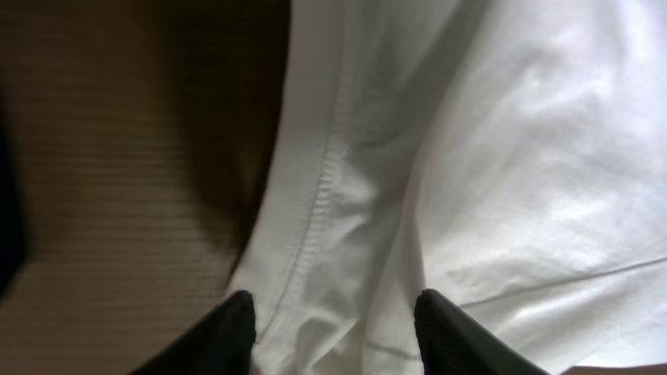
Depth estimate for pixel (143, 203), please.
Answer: 4.2 inches
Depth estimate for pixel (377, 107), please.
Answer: 4.4 inches
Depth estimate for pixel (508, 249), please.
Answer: 5.3 inches
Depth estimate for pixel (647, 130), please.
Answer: 4.9 inches
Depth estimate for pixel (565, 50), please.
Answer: 4.4 inches
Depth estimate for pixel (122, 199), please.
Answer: 4.2 inches
